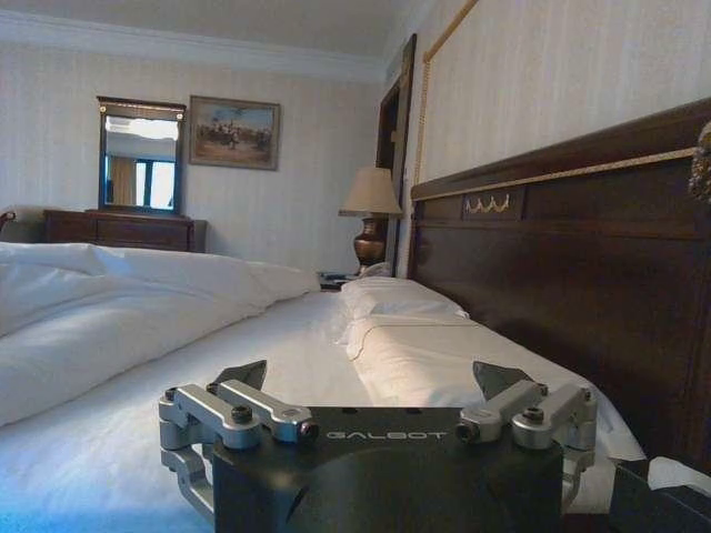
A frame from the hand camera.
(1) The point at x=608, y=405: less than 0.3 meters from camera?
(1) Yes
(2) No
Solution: (2) No
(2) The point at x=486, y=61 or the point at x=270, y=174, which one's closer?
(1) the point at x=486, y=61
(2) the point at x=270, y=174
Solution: (1) the point at x=486, y=61
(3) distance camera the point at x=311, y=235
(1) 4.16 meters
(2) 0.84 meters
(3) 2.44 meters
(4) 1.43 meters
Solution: (1) 4.16 meters
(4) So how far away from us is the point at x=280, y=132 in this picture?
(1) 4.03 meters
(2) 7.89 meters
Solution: (1) 4.03 meters
